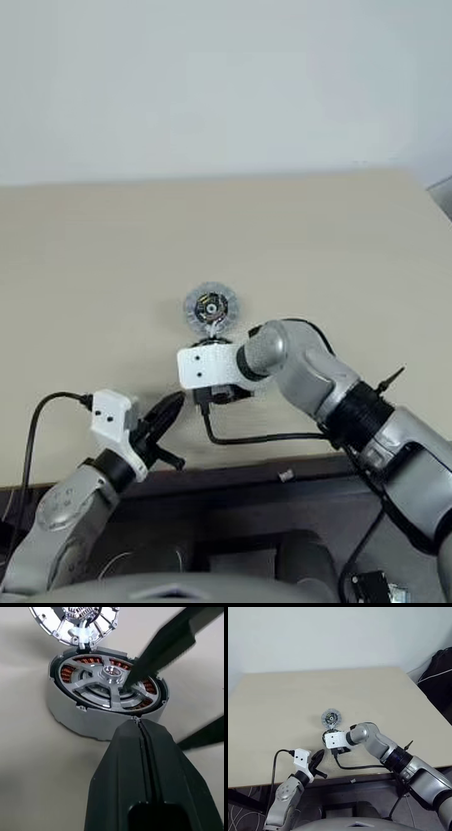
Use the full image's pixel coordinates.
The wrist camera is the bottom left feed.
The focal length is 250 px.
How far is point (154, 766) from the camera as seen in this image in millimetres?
66

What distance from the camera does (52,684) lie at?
168 mm

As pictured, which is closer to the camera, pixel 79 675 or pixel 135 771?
pixel 135 771

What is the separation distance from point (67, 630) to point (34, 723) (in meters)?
0.081

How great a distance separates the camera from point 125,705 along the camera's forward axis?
6.67 inches

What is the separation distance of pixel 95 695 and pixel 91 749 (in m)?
0.038

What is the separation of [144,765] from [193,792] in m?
0.014

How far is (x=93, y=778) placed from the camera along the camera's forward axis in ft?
0.235

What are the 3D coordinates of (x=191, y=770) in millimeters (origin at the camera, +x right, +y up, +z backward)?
(22, -14, -67)

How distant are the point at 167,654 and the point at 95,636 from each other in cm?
8.7

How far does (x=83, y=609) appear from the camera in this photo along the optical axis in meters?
0.203

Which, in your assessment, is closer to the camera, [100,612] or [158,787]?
[158,787]

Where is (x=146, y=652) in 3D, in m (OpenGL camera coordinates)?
(0.021, 0.040, -0.146)

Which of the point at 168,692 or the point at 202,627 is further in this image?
the point at 168,692

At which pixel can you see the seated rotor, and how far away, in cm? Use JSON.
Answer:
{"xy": [104, 678], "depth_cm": 18.0}

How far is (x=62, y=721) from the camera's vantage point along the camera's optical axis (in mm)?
173

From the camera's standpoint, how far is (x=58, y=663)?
184 millimetres

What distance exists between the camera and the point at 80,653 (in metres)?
0.201
